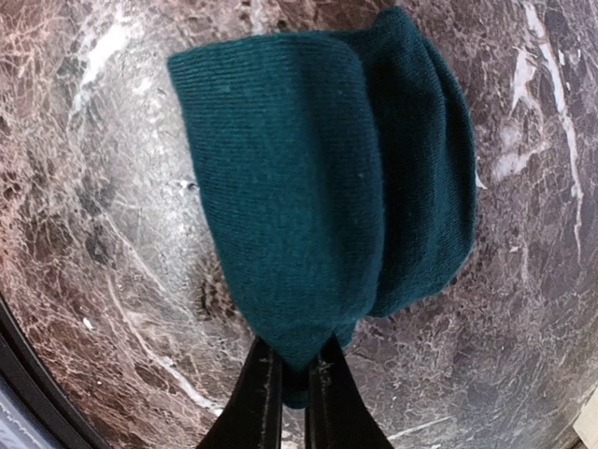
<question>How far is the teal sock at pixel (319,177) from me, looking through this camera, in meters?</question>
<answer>approx. 0.05m</answer>
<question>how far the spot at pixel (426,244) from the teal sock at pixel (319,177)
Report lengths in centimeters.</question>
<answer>approx. 4cm</answer>
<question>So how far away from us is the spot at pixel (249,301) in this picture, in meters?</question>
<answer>approx. 0.06m</answer>
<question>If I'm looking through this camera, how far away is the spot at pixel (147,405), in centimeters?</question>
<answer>approx. 11cm</answer>
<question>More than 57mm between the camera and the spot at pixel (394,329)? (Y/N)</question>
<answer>Y</answer>
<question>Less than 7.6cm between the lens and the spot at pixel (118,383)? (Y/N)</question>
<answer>N</answer>
